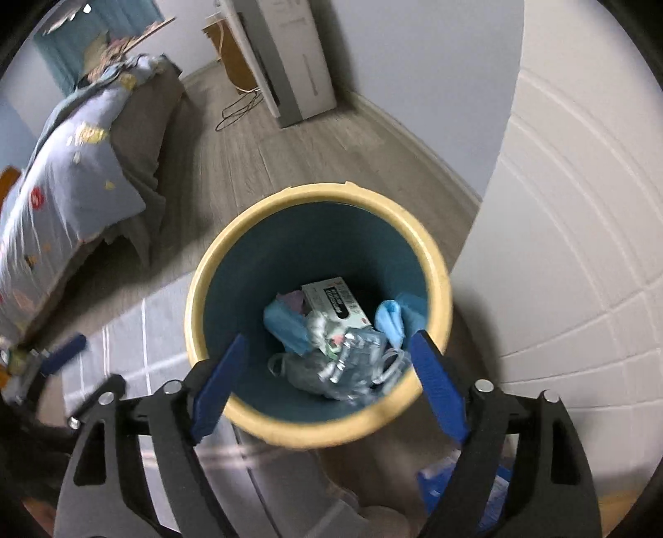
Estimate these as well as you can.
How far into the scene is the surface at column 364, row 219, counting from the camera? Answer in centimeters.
Around 27 cm.
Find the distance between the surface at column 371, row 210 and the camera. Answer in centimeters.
I'd say 26 cm.
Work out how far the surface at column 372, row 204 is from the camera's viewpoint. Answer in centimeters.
Somewhere near 25 cm.
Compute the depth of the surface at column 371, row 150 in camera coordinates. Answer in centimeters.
I'd say 66 cm.
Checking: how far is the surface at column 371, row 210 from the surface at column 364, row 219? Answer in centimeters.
Estimated: 2 cm.
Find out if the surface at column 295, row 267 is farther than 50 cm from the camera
no
